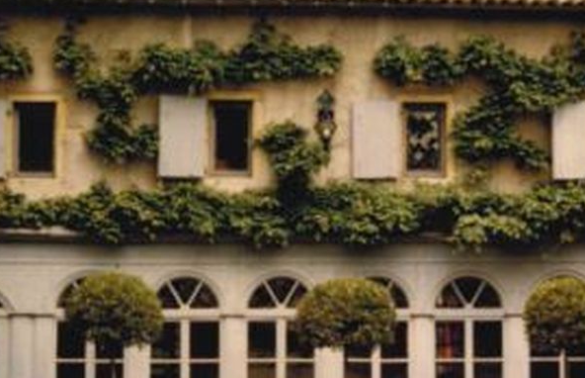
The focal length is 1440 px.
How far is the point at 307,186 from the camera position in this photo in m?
24.0

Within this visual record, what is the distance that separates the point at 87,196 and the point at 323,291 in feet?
18.3

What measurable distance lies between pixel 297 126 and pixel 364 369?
13.9 ft

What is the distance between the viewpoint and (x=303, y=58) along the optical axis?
24235 millimetres

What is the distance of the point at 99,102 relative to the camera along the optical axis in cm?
2425

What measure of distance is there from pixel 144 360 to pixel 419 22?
735 cm

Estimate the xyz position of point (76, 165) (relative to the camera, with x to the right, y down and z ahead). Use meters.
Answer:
(-3.62, -0.39, 24.29)

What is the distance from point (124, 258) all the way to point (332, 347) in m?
5.45

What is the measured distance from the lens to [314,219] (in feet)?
77.9

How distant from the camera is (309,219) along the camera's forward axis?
935 inches

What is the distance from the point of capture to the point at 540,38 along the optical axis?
24545 millimetres

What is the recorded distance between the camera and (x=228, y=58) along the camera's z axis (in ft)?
79.6

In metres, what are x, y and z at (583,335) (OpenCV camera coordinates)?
(3.92, 1.98, 19.33)

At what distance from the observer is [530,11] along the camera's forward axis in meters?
24.4

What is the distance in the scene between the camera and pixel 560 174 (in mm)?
23988

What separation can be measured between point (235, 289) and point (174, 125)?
2.92m

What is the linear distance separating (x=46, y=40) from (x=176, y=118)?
8.47ft

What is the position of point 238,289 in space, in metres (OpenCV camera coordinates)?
(-0.90, 1.68, 24.08)
